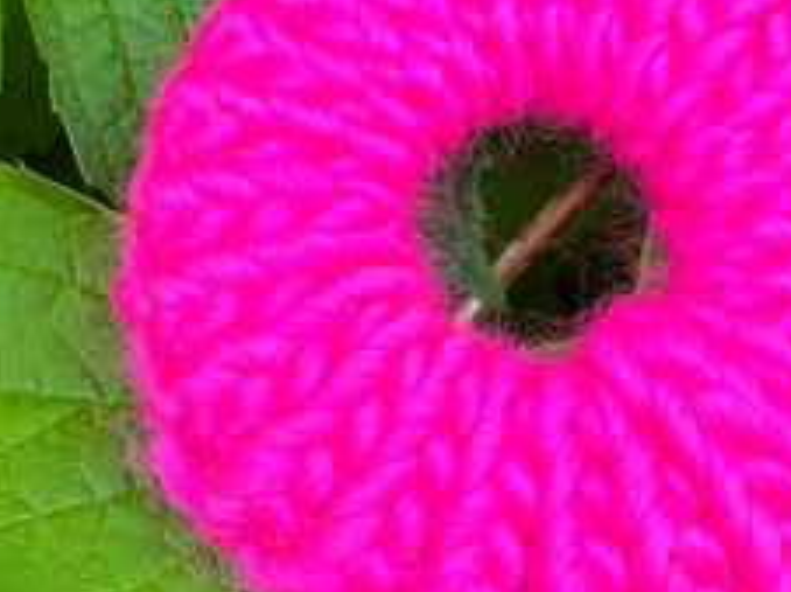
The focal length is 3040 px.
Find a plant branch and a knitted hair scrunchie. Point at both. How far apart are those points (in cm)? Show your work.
Plant branch: pixel (540, 232), depth ≈ 39.9 cm
Knitted hair scrunchie: pixel (656, 397), depth ≈ 34.3 cm
Difference across the image ≈ 2.2 cm
Depth difference = 39.9 − 34.3 = 5.6 cm
Straight-line distance = √(difference across the image² + depth difference²) = √(2.2² + 5.6²) = 6.0 cm
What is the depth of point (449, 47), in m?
0.36
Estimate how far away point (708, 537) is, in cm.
34.1
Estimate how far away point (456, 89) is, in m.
0.36
